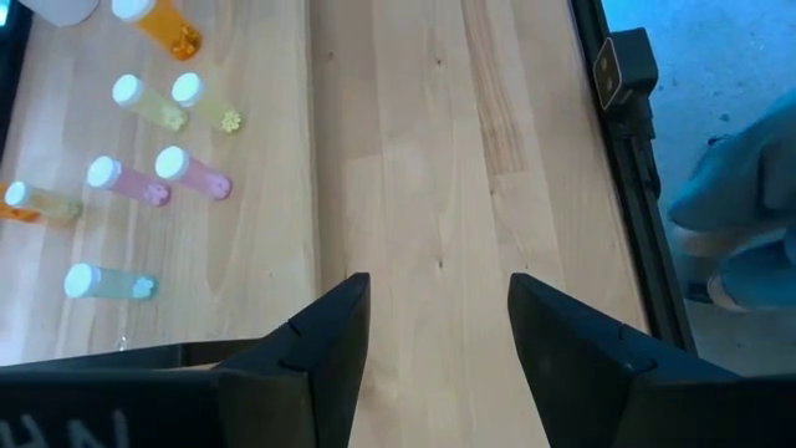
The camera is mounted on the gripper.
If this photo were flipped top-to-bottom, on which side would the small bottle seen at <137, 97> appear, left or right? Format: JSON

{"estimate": "left"}

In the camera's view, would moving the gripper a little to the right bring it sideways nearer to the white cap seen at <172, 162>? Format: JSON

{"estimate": "no"}

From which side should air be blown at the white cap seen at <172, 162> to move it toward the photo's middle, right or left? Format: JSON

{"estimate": "left"}

